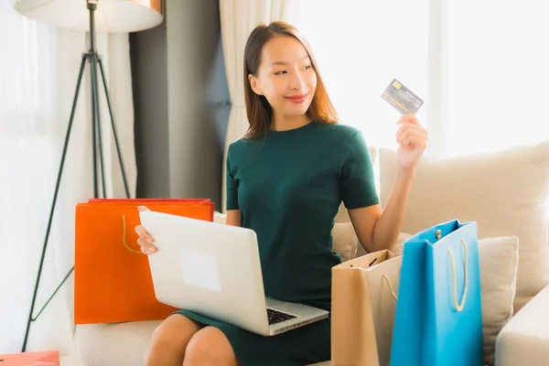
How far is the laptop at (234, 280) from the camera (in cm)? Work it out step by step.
Edge pixels: (148, 255), (328, 312)
Actual size: about 39.4 cm
Apparent size = sqrt((328 - 148)^2 + (312 - 255)^2) = 189 px
Focal length: about 500 px
Depth = focal length * actual size / apparent size = 500 * 39.4 / 189 = 104.2 cm
